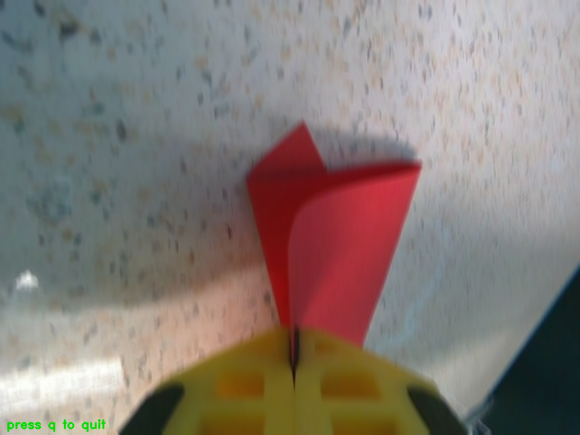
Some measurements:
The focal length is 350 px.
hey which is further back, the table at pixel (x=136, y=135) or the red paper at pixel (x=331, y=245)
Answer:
The red paper
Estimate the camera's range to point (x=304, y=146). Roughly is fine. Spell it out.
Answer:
One hundred millimetres
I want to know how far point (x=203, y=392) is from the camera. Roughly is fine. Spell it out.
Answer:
Sixty-one millimetres
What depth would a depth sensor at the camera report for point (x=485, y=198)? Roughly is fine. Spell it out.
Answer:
One hundred ninety-five millimetres
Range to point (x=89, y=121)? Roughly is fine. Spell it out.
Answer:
Sixty-seven millimetres
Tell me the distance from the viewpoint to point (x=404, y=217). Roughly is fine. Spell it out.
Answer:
One hundred forty-eight millimetres
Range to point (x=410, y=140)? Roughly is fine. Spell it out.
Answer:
One hundred twenty-nine millimetres
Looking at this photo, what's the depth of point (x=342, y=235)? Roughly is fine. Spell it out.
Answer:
One hundred twenty-eight millimetres
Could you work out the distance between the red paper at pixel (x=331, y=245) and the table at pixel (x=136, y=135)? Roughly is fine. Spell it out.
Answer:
Seventy-seven millimetres
